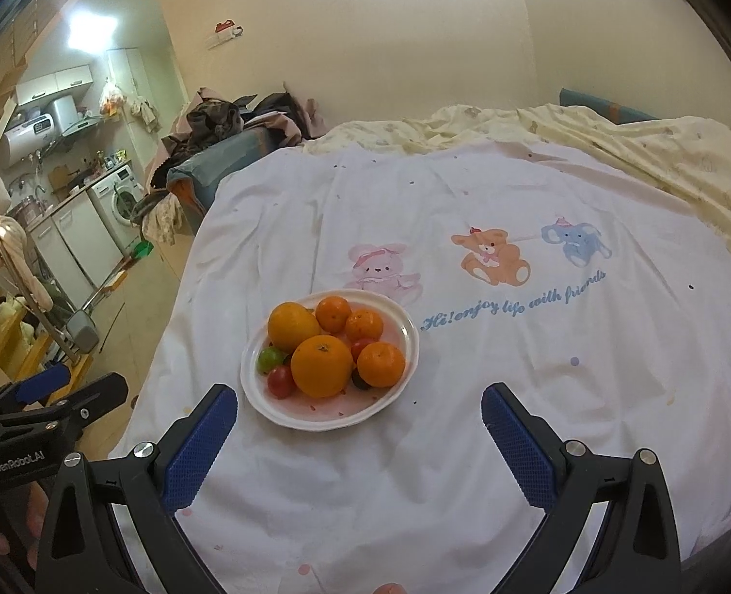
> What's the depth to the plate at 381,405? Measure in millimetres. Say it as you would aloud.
Two hundred fifty-four millimetres
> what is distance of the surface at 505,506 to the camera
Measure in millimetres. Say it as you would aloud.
One hundred sixty-seven millimetres
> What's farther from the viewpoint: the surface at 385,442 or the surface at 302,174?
The surface at 302,174
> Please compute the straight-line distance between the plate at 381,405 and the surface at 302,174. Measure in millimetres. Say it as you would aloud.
Six hundred seventy-one millimetres
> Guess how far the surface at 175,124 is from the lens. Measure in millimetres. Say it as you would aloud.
Eight hundred seventy-nine millimetres
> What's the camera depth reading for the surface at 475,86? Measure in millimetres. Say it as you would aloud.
One thousand three hundred millimetres
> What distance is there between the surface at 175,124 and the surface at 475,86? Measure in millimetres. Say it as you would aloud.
One thousand five hundred thirty-four millimetres
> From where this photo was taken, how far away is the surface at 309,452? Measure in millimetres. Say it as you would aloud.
Two hundred forty-six millimetres
